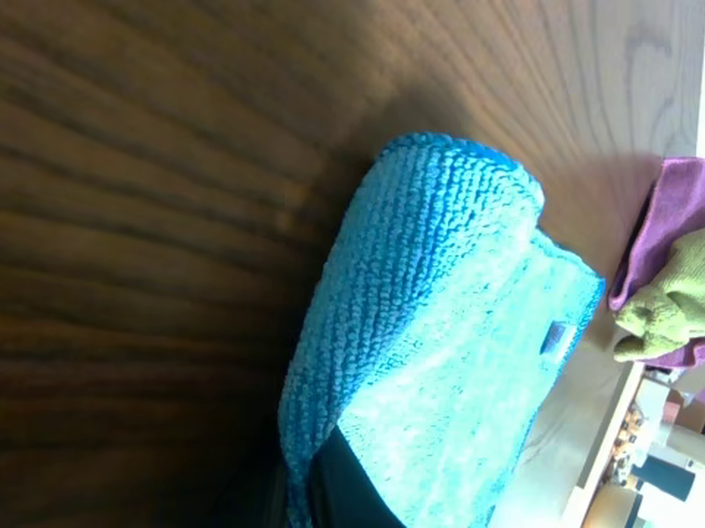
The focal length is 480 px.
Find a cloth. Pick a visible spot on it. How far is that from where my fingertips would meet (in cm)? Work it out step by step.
Where the fingertips would meet: at (284, 433), depth: about 9.5 cm
Cloth: at (682, 308), depth: about 37.1 cm
Forward = object depth - fingertip depth = 37.1 - 9.5 = 27.6 cm
Right of the fingertips: about 31.0 cm
Down from the fingertips: about 0.1 cm
Distance = sqrt(forward^2 + right^2 + down^2) = sqrt(27.6^2 + 31.0^2 + 0.1^2) = 41.5 cm
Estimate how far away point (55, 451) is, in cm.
6.6
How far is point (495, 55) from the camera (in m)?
0.124
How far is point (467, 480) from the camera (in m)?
0.158
